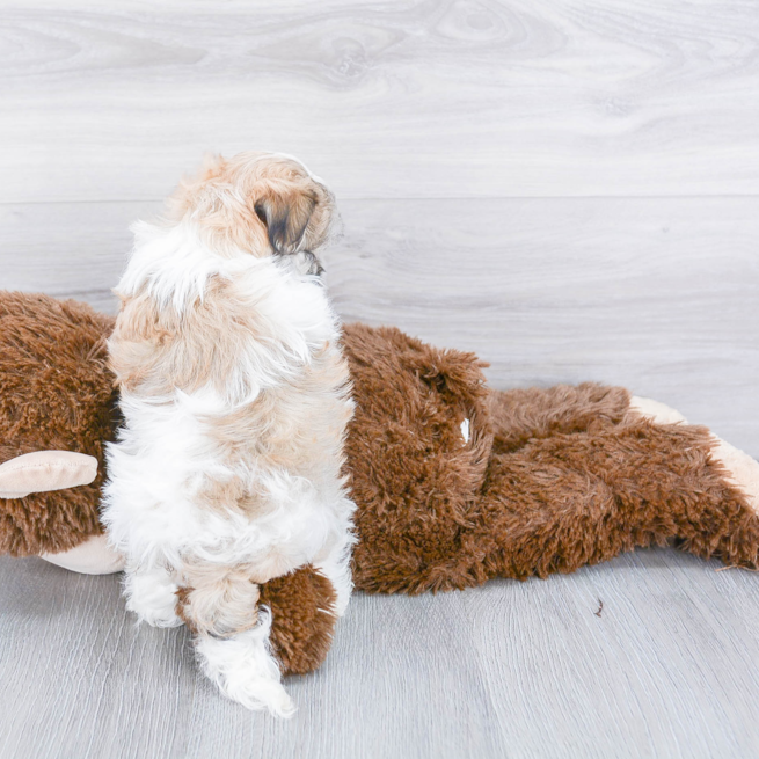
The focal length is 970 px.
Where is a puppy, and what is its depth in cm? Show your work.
Pixel: (232, 413)
Endpoints: (223, 691), (236, 158)
Apparent size = sqrt((236 - 223)^2 + (691 - 158)^2) = 533 px
Actual size ≈ 28.9 cm
Depth = focal length * actual size / apparent size = 970 * 28.9 / 533 = 52.6 cm
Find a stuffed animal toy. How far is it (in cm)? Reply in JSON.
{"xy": [408, 459], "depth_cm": 60.1}
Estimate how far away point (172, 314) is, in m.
0.516
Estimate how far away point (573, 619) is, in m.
0.590
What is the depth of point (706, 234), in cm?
69.4
